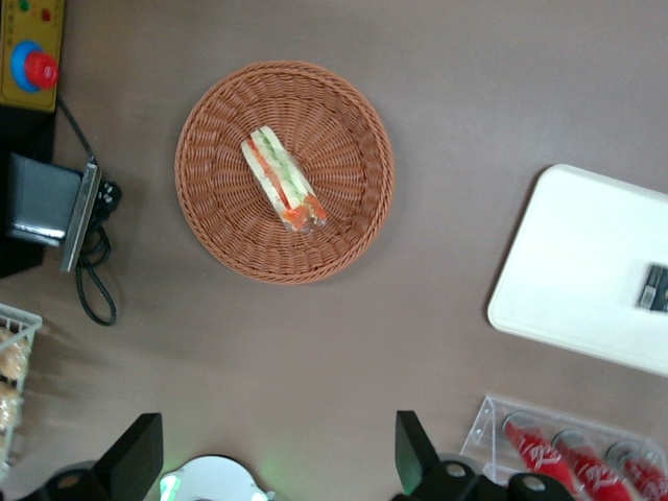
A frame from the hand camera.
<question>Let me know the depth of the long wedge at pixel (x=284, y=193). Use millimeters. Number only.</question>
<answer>487</answer>
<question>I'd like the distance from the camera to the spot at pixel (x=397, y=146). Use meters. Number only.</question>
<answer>0.582</answer>
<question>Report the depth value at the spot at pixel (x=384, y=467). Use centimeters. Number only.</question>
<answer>71.5</answer>
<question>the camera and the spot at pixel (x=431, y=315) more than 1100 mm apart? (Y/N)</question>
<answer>N</answer>
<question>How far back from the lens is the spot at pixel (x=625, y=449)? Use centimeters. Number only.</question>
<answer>69.9</answer>
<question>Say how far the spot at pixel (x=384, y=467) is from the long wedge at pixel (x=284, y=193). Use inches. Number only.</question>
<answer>20.7</answer>
